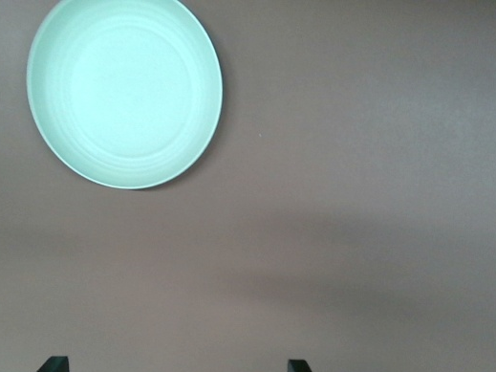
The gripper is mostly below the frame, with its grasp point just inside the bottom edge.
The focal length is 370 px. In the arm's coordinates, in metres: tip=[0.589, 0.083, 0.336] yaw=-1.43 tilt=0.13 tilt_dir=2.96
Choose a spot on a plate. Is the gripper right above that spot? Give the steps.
Plate: at (125, 80)
Spot straight below the gripper: (205, 216)
Gap right in the picture ≈ -0.094 m
Gap up in the picture ≈ 0.169 m
Picture right, in the arm's axes = (cos(yaw), sin(yaw)) = (cos(-1.43), sin(-1.43)) = (0.140, -0.990)
Picture up, in the arm's axes = (-sin(yaw), cos(yaw)) = (0.990, 0.140)
Move = gap right * picture right + gap up * picture up = -0.094 * (0.140, -0.990) + 0.169 * (0.990, 0.140) = (0.154, 0.117) m
Target = tip + move = (0.589, 0.083) + (0.154, 0.117) = (0.743, 0.200) m
Distance to move = sqrt(0.154^2 + 0.117^2) = 0.193 m
Lined up (within 0.02 m)? 0.193 >= 0.02, so no
